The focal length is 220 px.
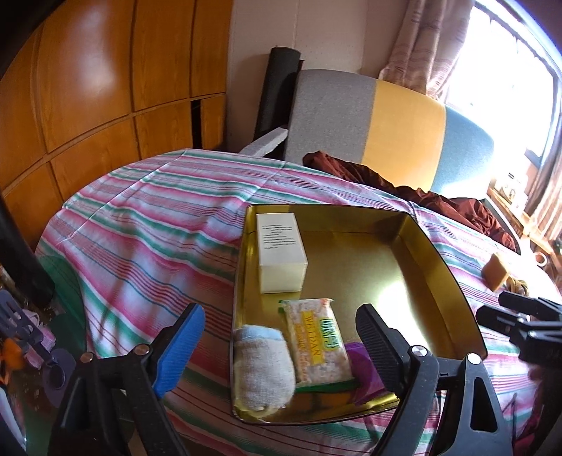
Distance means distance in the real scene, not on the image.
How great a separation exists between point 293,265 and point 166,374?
17.7cm

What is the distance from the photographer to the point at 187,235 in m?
0.324

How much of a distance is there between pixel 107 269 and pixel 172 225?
140mm

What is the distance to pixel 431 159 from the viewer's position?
0.783 m

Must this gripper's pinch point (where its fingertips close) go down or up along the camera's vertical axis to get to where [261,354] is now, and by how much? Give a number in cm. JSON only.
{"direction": "down", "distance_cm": 4.9}

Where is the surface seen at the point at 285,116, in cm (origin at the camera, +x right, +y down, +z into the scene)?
(2.9, -66.4, 97.3)

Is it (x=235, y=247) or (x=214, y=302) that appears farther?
(x=235, y=247)

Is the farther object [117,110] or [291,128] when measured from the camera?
[291,128]

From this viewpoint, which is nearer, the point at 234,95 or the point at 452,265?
the point at 452,265

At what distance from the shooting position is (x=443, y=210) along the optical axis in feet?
1.500

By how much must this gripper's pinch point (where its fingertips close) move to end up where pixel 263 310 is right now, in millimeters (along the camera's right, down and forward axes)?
(-17, 40, 108)

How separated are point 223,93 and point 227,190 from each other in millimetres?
1086

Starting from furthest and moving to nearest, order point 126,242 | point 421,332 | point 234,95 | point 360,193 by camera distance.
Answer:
1. point 234,95
2. point 360,193
3. point 126,242
4. point 421,332

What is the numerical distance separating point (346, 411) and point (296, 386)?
0.199 feet

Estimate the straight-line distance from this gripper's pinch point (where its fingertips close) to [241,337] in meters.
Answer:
0.054

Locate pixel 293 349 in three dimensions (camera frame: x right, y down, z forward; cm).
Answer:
(1.3, 9.7, 18.3)

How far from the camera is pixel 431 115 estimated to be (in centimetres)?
69.0

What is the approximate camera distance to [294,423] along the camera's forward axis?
0.119 m

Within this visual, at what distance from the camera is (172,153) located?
24.04 inches

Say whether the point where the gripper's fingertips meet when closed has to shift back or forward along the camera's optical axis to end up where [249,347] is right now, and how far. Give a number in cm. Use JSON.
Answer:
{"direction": "forward", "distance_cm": 2.1}

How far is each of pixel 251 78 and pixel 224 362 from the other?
4.680 feet

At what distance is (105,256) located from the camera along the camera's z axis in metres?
0.271

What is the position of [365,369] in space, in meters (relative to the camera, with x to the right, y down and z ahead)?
(0.076, 0.110, 0.157)

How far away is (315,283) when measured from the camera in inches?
10.65

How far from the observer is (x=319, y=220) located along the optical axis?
33.4 cm

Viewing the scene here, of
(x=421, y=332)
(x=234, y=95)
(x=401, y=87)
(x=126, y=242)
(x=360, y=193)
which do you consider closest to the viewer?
(x=421, y=332)

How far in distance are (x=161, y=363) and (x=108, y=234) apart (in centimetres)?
37.5
